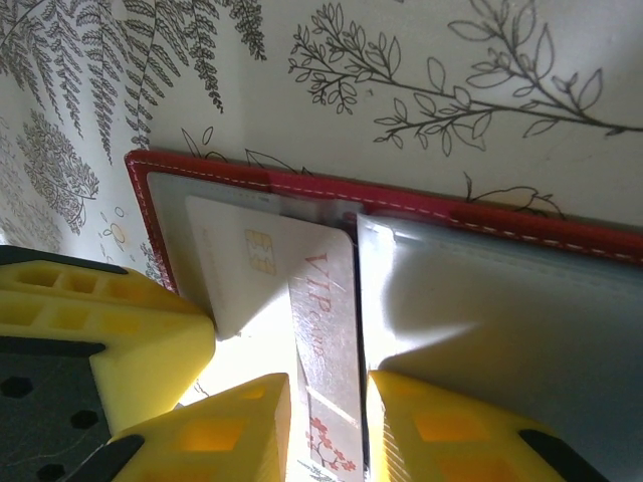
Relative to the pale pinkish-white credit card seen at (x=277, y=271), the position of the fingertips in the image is lower.
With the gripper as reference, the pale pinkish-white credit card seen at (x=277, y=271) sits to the left.
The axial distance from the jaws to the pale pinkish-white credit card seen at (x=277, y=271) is 1.6 centimeters.
